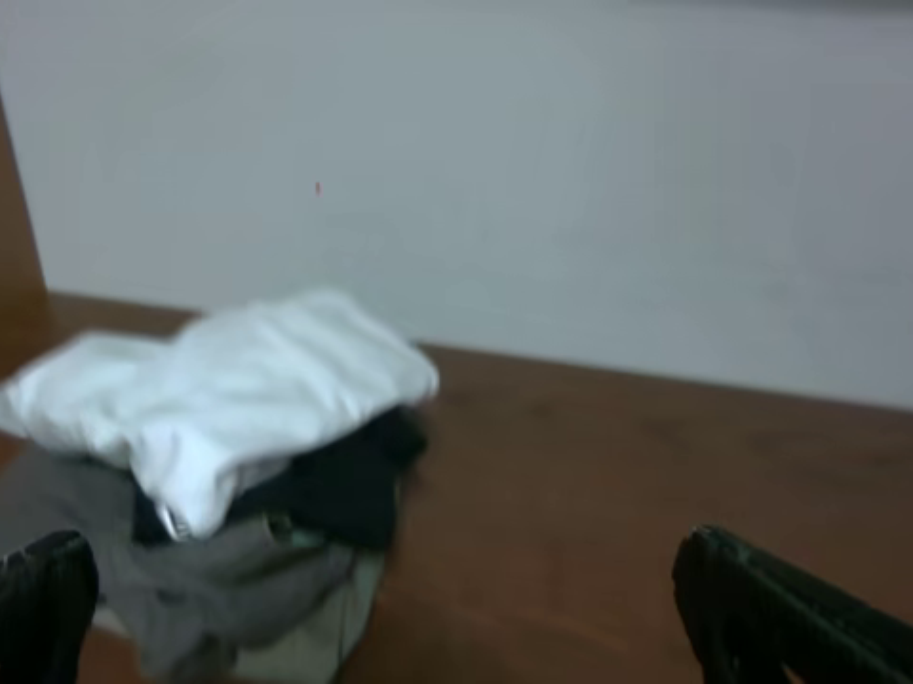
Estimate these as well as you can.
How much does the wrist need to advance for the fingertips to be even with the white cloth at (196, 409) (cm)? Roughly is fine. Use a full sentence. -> The fingertips would draw even with the white cloth at (196, 409) after a forward move of 23 centimeters.
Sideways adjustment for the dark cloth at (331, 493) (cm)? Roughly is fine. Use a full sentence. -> The left/right gap between the gripper fingers and the dark cloth at (331, 493) measures 3 centimeters to the left.
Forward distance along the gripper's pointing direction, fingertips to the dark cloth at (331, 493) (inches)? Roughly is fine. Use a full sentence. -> The along-axis distance from the fingertips to the dark cloth at (331, 493) works out to 9 inches.
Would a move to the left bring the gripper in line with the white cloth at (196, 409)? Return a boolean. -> True
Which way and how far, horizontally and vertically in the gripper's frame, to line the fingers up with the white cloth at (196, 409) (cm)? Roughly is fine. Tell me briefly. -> It's 11 centimeters to the left and 12 centimeters down.
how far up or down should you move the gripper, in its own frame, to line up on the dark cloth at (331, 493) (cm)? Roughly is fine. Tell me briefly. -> The gripper should go 17 centimeters down.
